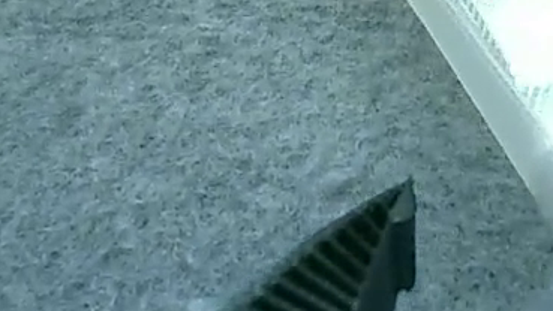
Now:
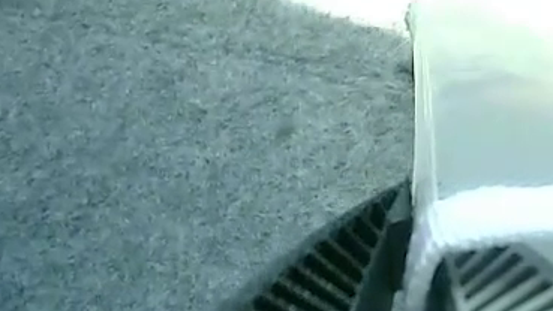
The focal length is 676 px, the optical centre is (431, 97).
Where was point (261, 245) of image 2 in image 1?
[48, 270]
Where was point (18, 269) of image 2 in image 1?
out of view
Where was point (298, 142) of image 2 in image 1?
[90, 124]
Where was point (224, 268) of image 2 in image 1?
out of view
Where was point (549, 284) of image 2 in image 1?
on the gripper
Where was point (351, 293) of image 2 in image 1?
on the gripper
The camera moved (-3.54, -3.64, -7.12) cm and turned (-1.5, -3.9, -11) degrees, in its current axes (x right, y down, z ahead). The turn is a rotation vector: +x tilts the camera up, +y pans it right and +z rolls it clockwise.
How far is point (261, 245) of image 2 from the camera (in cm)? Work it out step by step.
In image 1: (48, 270)
Lens distortion: small
With the camera's turn undone = (48, 270) rotated by (1.5, 3.9, 11) degrees = (85, 177)
Shift in x = 85 - 261 = -176 px
Pixels from centre = 85 - 431 = -346 px
Depth = (focal length * move right - pixels from centre * move ahead) / shift = (676 * (-3.54) - (-346) * (-7.12)) / (-176) = (-2393.04 - 2463.52) / (-176) = -4856.56 / (-176) = 27.6 cm
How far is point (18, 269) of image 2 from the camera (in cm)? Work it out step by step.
In image 1: out of view, so can't triangulate
Estimated depth ~ 28.3 cm
